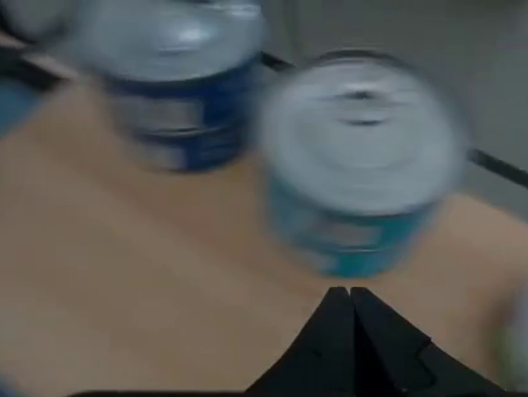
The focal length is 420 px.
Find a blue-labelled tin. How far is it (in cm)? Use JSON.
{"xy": [362, 133], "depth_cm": 16.5}
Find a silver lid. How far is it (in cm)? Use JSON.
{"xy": [155, 40], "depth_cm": 18.0}
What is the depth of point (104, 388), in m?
0.17
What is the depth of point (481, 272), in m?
0.21
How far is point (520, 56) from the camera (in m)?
1.86
